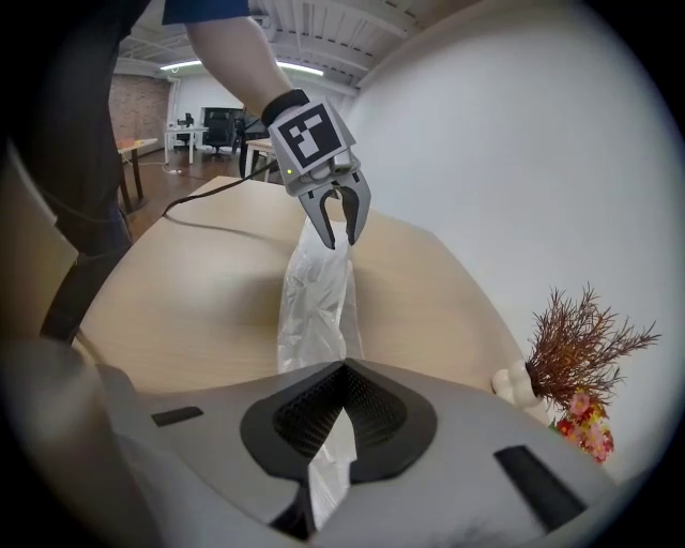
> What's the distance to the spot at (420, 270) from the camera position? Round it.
Depth: 43 cm.
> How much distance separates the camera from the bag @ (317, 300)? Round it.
It's about 24 cm away.
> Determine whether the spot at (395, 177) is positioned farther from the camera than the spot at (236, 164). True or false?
false
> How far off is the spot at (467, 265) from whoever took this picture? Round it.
Approximately 63 cm.
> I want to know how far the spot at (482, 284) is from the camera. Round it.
The camera is 55 cm from the spot at (482, 284).
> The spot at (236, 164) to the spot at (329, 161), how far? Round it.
I'd say 439 cm.
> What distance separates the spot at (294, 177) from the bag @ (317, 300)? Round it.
Straight line: 17 cm.
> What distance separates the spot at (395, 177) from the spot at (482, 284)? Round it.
About 110 cm.
